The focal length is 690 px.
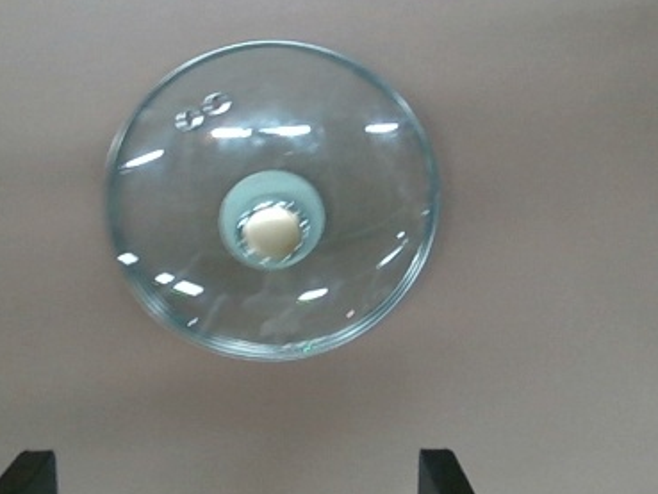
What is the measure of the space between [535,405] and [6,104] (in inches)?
18.43

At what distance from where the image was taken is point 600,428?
597 mm

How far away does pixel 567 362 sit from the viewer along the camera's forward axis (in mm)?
572

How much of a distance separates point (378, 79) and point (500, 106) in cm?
9.0

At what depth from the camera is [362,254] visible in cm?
52.1

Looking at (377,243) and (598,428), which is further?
(598,428)

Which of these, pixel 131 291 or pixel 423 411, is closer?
pixel 131 291

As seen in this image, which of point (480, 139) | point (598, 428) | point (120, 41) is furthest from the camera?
point (598, 428)

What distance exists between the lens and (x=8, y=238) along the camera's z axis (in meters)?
0.487

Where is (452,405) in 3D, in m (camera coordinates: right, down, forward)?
(0.098, 0.128, 0.575)

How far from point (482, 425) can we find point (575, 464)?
0.094 meters

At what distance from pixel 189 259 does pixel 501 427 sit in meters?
0.292

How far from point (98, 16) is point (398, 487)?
0.440 meters

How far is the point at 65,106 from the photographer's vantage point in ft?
1.506

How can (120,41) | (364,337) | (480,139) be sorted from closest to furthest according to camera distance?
(120,41) → (480,139) → (364,337)

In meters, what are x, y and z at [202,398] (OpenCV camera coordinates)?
(-0.101, 0.120, 0.548)

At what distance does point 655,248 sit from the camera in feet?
1.789

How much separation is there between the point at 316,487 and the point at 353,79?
0.337 m

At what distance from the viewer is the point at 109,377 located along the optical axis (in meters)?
0.533

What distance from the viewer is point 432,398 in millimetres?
570

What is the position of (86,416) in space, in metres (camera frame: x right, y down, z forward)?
(-0.193, 0.134, 0.543)

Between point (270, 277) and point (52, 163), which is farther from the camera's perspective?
point (270, 277)

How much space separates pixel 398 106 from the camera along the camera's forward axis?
485 millimetres
